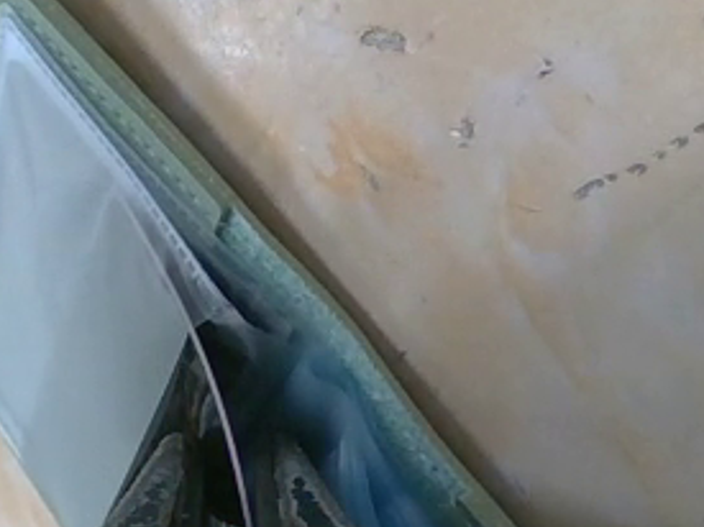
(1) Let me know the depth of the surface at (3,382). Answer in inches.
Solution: 7.7 in.
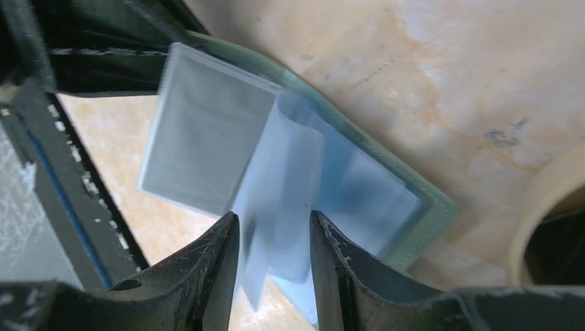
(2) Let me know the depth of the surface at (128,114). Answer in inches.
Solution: 9.9 in.
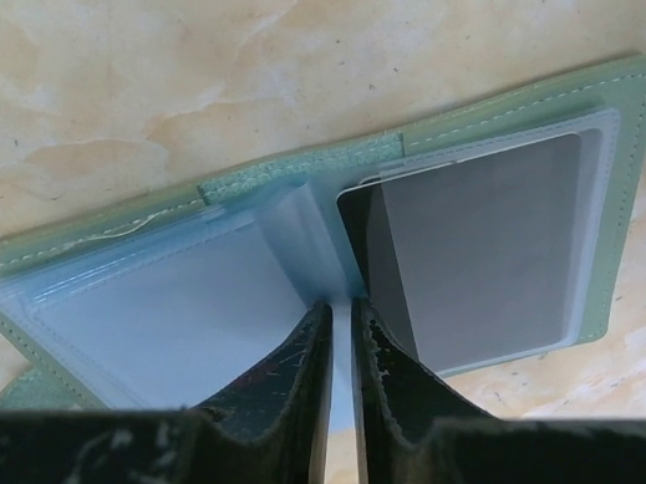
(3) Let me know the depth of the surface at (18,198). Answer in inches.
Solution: 4.4 in.
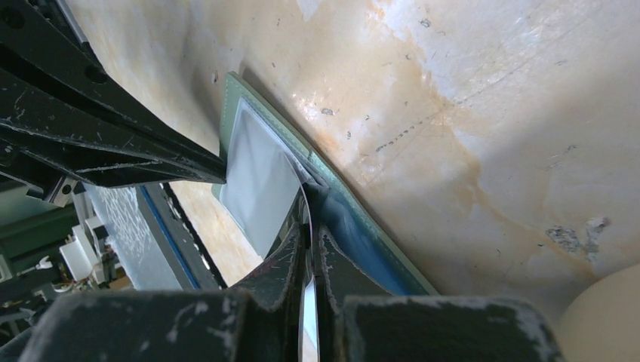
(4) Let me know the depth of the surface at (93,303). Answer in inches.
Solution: 1.3 in.
